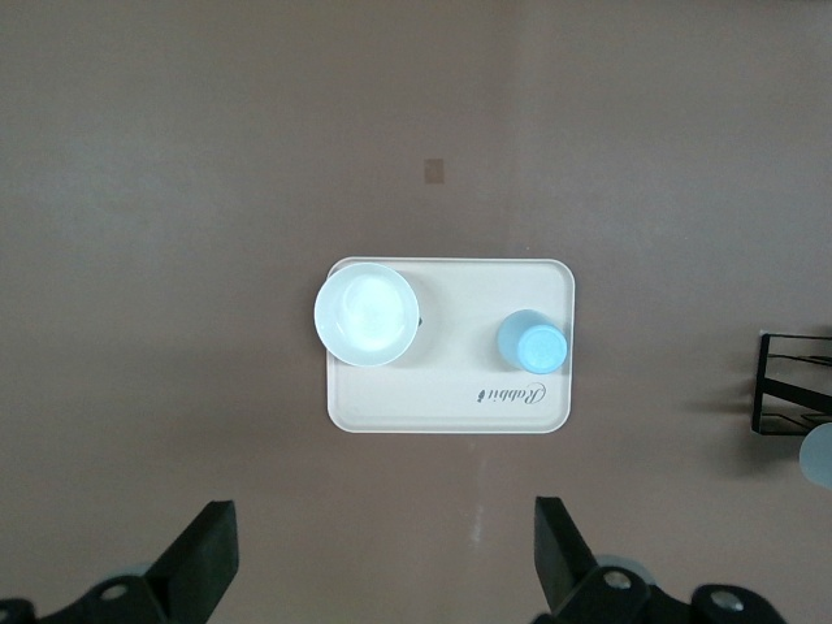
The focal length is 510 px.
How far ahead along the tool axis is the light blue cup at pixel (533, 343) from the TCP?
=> 38.6 centimeters.
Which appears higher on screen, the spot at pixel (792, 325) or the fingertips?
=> The spot at pixel (792, 325).
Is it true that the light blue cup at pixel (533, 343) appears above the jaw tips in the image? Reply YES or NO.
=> YES.
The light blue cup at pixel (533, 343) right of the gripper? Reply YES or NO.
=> YES.
